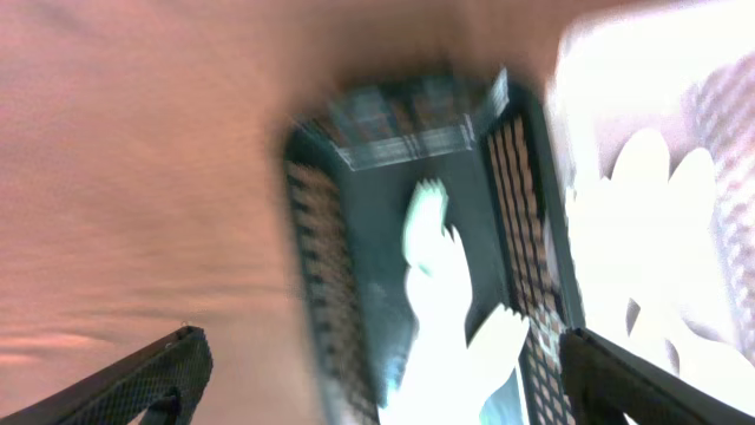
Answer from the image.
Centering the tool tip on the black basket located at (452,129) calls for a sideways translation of 47 millimeters right.
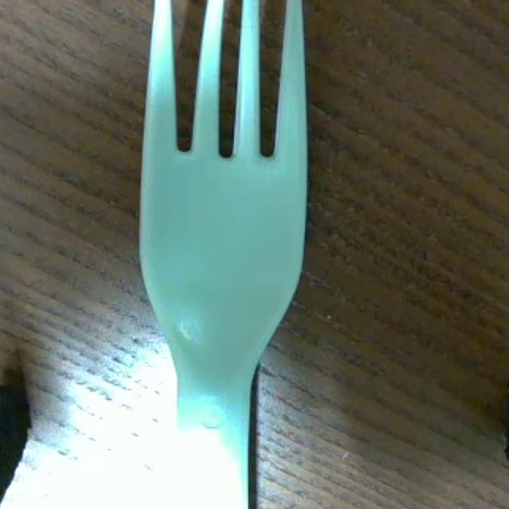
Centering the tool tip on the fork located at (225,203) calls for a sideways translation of 4 millimeters left.
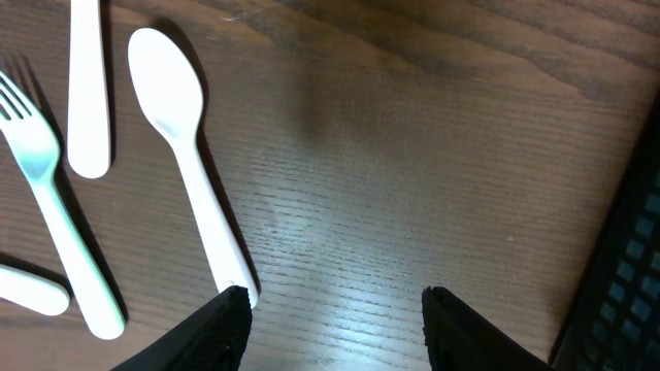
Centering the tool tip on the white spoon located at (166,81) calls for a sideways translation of 83 millimeters left.
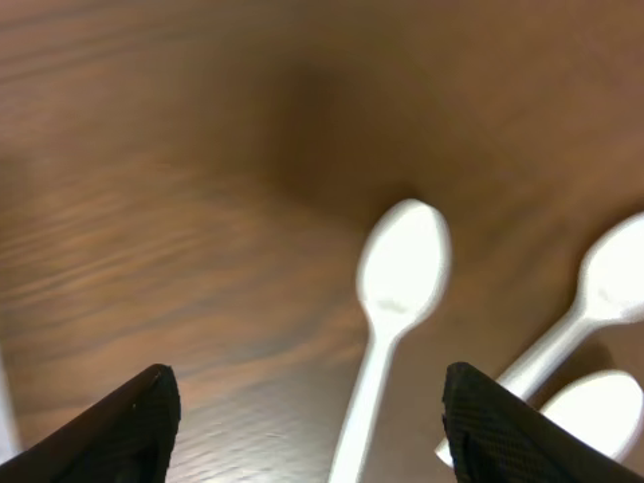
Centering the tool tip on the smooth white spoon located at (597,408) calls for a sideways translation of 148 millimeters right.
